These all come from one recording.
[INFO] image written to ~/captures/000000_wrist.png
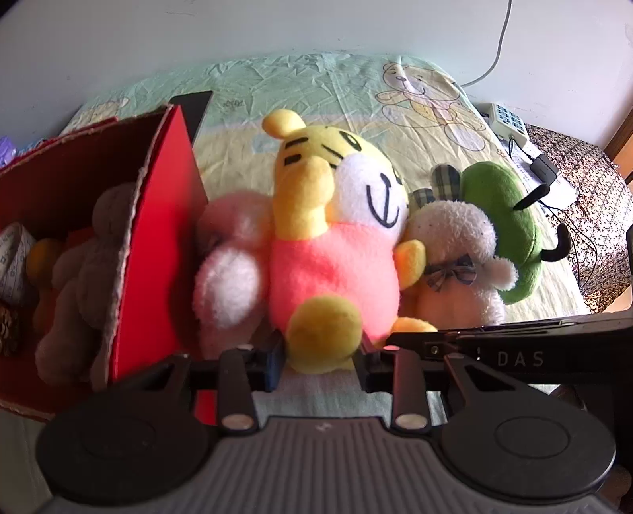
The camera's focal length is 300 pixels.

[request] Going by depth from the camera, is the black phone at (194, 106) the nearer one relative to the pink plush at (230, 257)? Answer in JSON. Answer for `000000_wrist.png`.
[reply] {"answer": false}
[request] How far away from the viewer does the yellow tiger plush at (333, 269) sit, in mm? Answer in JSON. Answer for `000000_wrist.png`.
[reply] {"answer_mm": 156}
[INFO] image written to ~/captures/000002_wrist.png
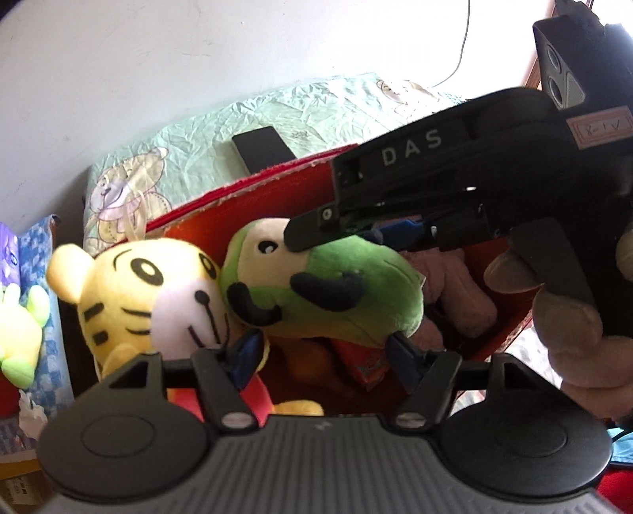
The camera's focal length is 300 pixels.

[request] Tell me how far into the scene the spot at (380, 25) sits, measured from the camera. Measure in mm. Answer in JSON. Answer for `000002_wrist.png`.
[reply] {"answer_mm": 519}
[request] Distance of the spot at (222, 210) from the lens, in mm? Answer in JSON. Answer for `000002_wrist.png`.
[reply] {"answer_mm": 202}
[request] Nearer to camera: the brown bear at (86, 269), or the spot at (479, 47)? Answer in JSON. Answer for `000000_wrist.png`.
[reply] {"answer": "brown bear at (86, 269)"}
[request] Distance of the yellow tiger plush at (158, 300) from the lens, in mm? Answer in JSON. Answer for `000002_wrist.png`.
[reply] {"answer_mm": 126}
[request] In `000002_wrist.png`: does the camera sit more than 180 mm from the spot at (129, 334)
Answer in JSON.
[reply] {"answer": false}
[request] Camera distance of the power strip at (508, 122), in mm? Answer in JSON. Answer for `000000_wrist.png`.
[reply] {"answer_mm": 528}
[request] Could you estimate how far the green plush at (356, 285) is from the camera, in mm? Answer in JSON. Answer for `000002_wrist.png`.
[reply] {"answer_mm": 148}
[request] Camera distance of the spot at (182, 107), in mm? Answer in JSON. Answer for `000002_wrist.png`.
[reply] {"answer_mm": 461}
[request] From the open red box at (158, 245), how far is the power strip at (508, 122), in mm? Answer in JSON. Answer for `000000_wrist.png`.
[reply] {"answer_mm": 721}
